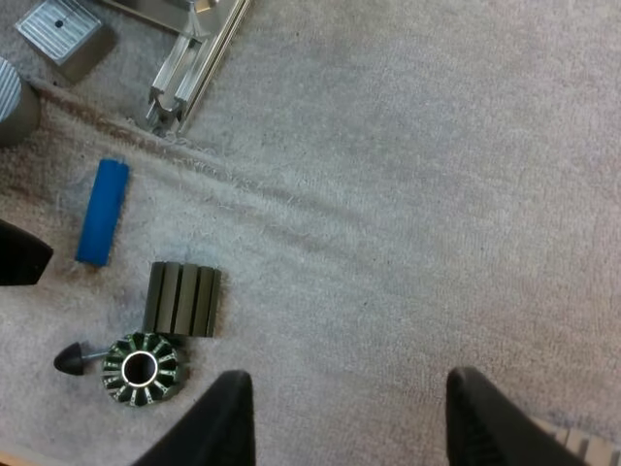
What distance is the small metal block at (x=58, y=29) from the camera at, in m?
The distance from the camera to the small metal block at (x=58, y=29) is 0.364 metres.
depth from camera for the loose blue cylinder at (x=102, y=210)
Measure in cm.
The z-distance from the camera to the loose blue cylinder at (x=102, y=210) is 35.8 centimetres.
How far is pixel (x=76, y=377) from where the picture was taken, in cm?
From the viewpoint of this photo, pixel (x=76, y=377) is 35.2 centimetres away.
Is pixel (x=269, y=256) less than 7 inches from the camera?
no
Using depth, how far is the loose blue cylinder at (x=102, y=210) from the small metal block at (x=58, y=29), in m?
The segment joining the loose blue cylinder at (x=102, y=210) and the small metal block at (x=58, y=29) has a length of 0.115 metres.
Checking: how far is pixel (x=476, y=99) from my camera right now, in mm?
The distance from the camera to pixel (x=476, y=99) is 403 millimetres.
